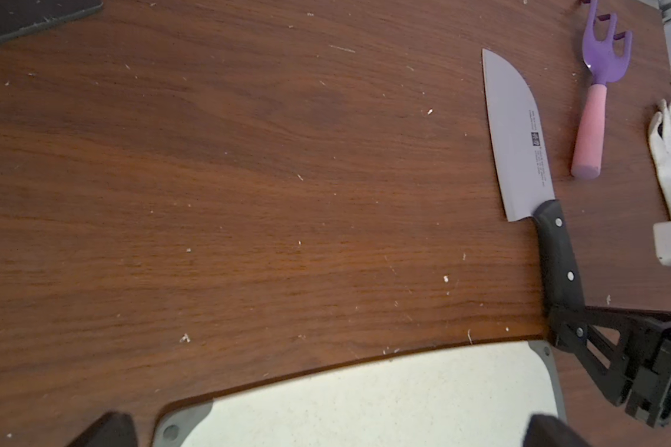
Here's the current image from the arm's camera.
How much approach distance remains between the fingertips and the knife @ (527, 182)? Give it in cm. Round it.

28 centimeters.

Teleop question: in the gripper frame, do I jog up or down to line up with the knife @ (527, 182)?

Move the gripper down.

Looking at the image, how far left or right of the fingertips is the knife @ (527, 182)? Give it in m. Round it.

About 0.19 meters right, I think.

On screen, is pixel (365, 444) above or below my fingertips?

Pixel (365, 444) appears below the fingertips in the photo.

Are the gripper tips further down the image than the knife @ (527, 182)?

Yes.

